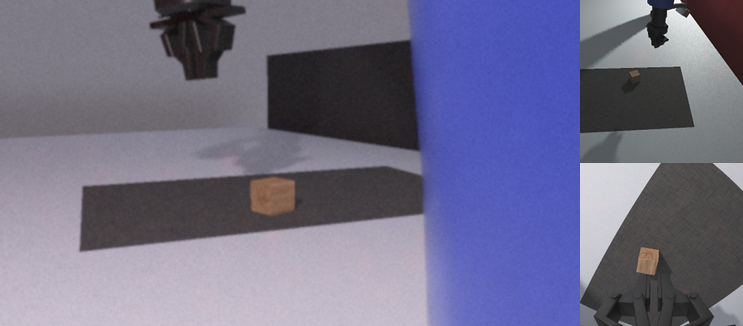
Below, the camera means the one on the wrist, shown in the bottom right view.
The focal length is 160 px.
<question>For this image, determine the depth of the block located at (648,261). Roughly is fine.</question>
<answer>approx. 24 centimetres</answer>
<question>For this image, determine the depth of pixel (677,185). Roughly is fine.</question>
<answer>approx. 20 centimetres</answer>
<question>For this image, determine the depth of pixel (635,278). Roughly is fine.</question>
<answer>approx. 30 centimetres</answer>
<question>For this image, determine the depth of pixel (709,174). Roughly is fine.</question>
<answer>approx. 19 centimetres</answer>
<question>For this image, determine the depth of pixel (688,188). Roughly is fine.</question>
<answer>approx. 20 centimetres</answer>
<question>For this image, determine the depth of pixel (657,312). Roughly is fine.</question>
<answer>approx. 37 centimetres</answer>
